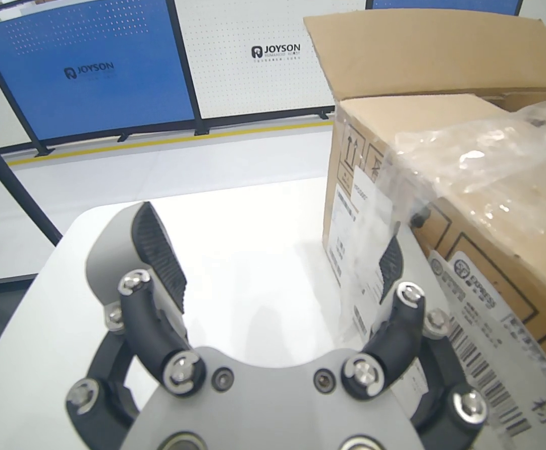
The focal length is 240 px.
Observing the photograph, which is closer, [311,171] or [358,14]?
[358,14]

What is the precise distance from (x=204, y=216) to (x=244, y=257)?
0.315 feet

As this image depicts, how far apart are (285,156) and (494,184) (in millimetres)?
1788

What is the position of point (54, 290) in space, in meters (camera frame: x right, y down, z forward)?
(-0.243, 0.073, 0.261)

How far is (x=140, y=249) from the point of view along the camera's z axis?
0.276ft

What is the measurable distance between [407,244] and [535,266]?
4.4 cm

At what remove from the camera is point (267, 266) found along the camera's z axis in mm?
268

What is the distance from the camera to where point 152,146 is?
206.8cm

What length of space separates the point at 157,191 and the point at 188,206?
1380 millimetres

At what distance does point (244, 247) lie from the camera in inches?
11.43

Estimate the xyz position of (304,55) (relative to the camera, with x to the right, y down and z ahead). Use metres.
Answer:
(0.259, -1.409, 1.888)

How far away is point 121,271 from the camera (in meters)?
0.080

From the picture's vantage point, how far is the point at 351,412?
0.175 ft

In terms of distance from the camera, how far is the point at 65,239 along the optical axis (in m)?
0.317

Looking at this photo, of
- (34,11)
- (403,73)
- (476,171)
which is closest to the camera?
(476,171)

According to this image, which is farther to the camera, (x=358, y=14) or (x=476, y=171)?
(x=358, y=14)

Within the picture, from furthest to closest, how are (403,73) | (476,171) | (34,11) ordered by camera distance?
(34,11)
(403,73)
(476,171)

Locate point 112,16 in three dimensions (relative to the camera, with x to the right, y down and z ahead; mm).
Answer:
(-1158, -1494, 1546)

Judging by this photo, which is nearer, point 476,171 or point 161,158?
point 476,171

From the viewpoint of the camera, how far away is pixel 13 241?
127.4cm

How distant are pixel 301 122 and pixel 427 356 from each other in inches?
94.55

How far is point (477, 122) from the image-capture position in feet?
0.419

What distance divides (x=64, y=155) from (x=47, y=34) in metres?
0.949
